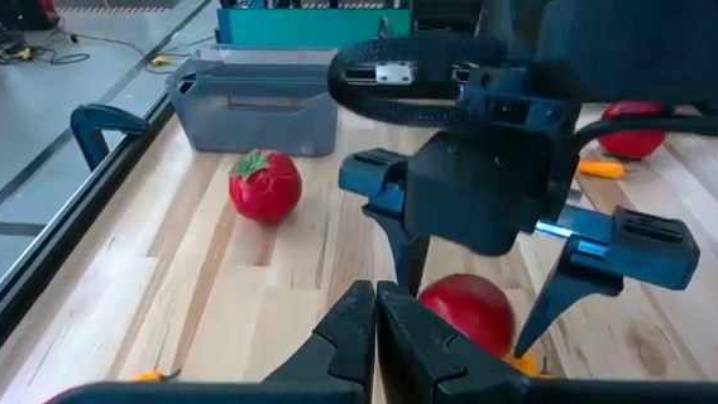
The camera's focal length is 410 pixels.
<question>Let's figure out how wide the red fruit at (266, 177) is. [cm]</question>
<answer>6.5</answer>
